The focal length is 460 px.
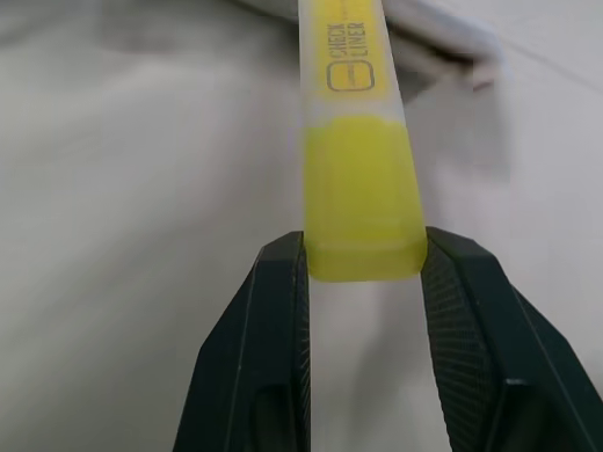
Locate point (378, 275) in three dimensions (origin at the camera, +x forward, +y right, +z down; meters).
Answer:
(0.091, 0.015, 0.010)

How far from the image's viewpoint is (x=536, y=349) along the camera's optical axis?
6.0cm

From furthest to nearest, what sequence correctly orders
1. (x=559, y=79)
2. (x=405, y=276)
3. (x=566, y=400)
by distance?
1. (x=559, y=79)
2. (x=405, y=276)
3. (x=566, y=400)

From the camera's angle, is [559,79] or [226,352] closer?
[226,352]

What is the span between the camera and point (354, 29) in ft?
0.397

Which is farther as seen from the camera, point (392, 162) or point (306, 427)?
point (392, 162)

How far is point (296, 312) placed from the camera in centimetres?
6.9

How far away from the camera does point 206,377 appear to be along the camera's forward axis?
6.2 centimetres

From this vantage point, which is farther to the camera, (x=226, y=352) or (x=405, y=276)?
(x=405, y=276)

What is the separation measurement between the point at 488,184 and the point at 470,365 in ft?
0.478

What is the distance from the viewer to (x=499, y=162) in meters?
0.204

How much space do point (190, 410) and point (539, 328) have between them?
48 mm

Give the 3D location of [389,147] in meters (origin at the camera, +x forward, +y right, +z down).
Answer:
(0.098, 0.019, -0.017)

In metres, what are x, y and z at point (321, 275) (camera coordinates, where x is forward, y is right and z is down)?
(0.092, 0.004, 0.010)

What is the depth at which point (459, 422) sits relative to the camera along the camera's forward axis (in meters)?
0.069

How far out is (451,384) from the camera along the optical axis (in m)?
0.072

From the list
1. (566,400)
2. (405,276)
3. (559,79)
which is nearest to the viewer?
(566,400)

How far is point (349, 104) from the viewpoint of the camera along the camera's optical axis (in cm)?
10.5

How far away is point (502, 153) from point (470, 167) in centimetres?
2.3

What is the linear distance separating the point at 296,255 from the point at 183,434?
0.034 m

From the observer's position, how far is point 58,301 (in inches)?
5.62
